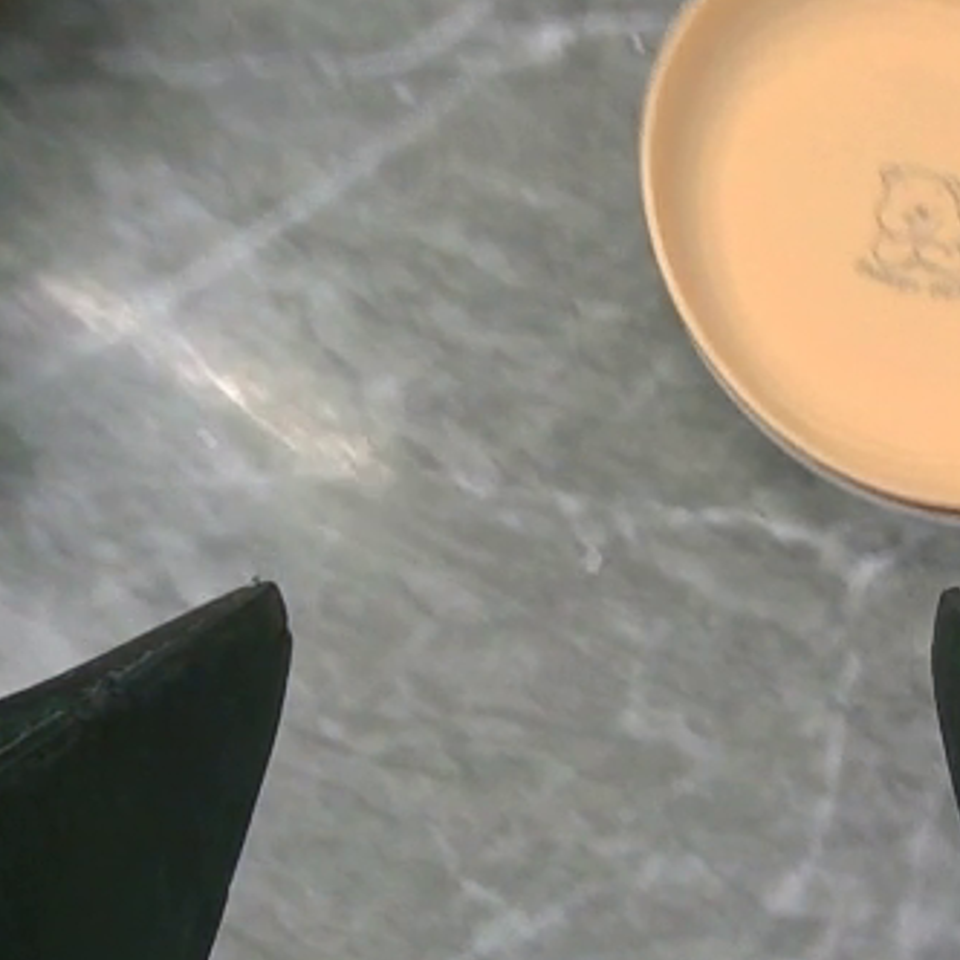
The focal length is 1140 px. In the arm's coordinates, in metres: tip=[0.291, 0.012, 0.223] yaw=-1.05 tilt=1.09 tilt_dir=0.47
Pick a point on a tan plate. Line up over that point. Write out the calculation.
Tan plate: pixel (932, 192)
Spot straight below the gripper: (570, 682)
Error right in the image ~ 0.118 m
Error up in the image ~ 0.162 m
Image right, in the arm's axes = (cos(yaw), sin(yaw)) = (cos(-1.05), sin(-1.05)) = (0.498, -0.867)
Image up, in the arm's axes = (-sin(yaw), cos(yaw)) = (0.867, 0.498)
Move = error right * image right + error up * image up = 0.118 * (0.498, -0.867) + 0.162 * (0.867, 0.498) = (0.199, -0.022) m
Goal = tip + move = (0.291, 0.012) + (0.199, -0.022) = (0.490, -0.010) m
Distance to move = sqrt(0.199**2 + (-0.022)**2) = 0.200 m
Lined up before the move (within 0.02 m)? 0.200 >= 0.02, so no
